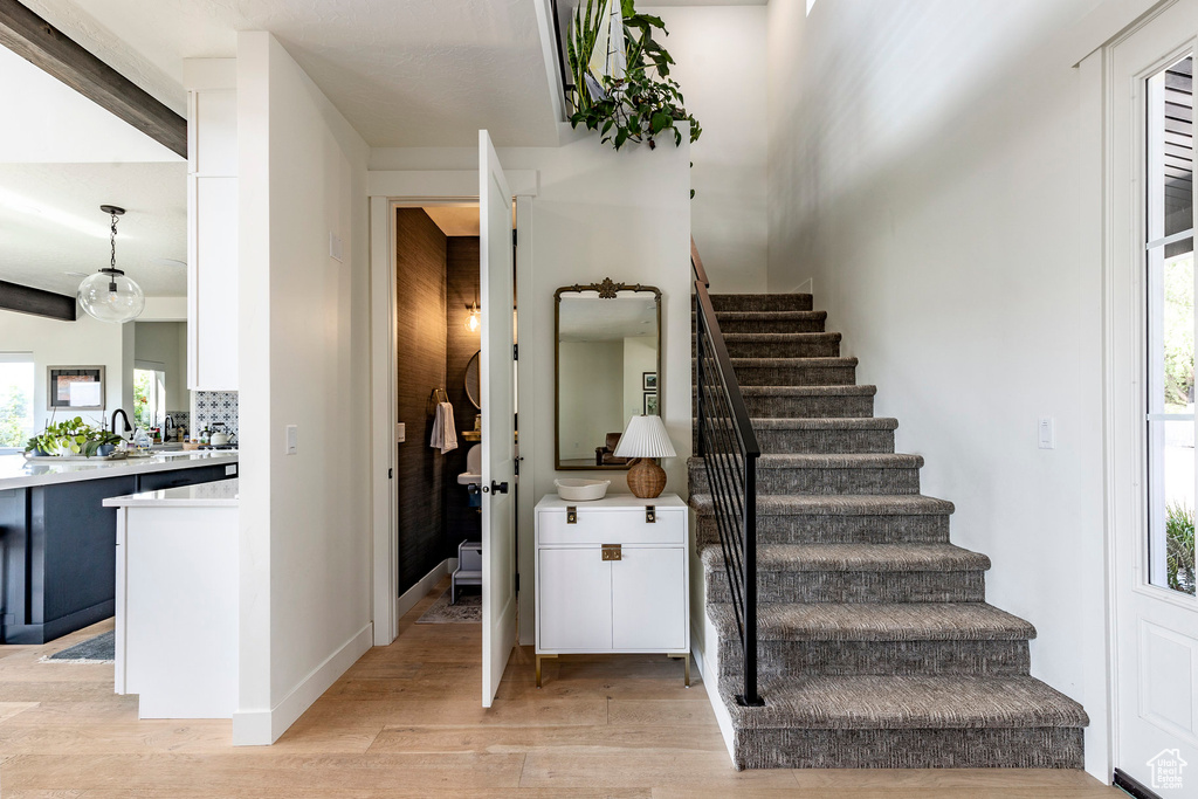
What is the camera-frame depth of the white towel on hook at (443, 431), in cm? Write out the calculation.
Edge pixels: (439, 402), (444, 453)
Real size across the view ≈ 35.6 cm
Size in pixels = √((444 - 439)² + (453 - 402)²) = 51 px
Focal length ≈ 640 px
Depth = focal length × real size / size in pixels = 640 × 35.6 / 51 = 446.7 cm
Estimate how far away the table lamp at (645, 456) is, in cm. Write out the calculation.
Edge pixels: (645, 415), (645, 498)
Real size across the view ≈ 37.0 cm
Size in pixels = 498 - 415 = 83 px
Depth = focal length × real size / size in pixels = 640 × 37.0 / 83 = 285.3 cm
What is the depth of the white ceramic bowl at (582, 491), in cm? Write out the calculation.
Edge pixels: (554, 482), (610, 482)
Real size across the view ≈ 25.2 cm
Size in pixels = 610 - 554 = 56 px
Depth = focal length × real size / size in pixels = 640 × 25.2 / 56 = 288.0 cm
